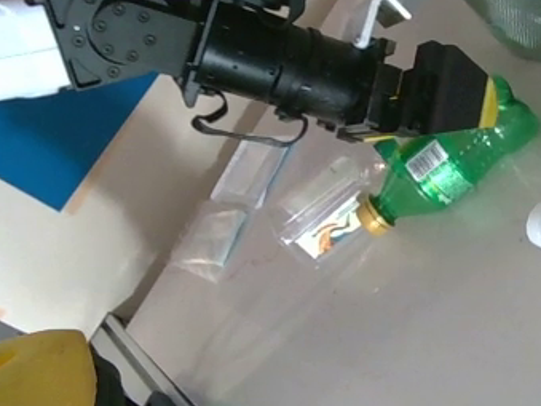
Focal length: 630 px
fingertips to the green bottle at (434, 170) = 387 mm.
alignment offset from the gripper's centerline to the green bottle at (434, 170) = Right 48 mm; down 163 mm.
